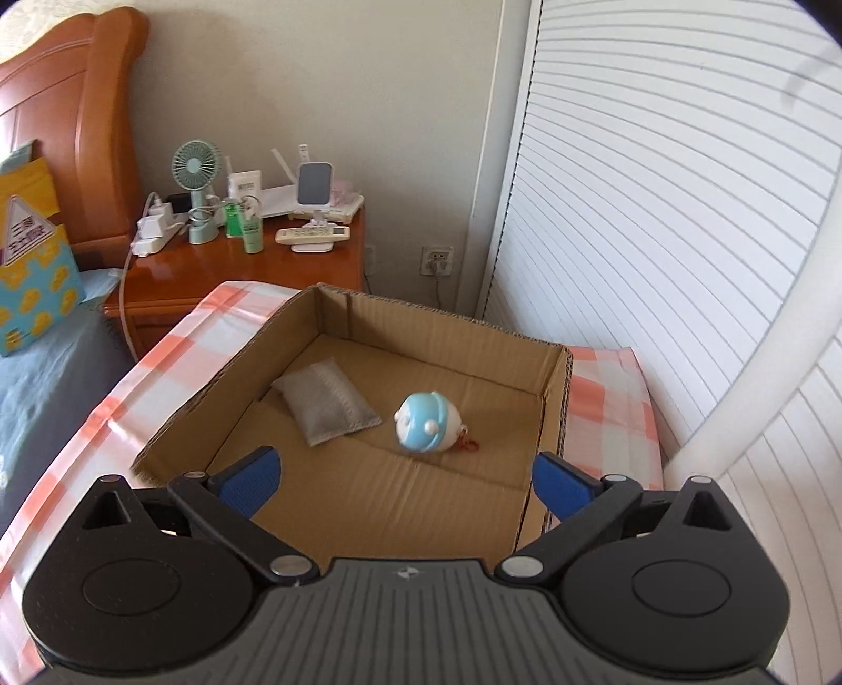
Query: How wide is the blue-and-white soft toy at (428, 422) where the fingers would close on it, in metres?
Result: 0.049
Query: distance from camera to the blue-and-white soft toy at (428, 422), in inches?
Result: 11.0
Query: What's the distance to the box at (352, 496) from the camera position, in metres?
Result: 0.272
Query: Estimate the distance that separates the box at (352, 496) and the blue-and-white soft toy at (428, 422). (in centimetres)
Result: 7.7
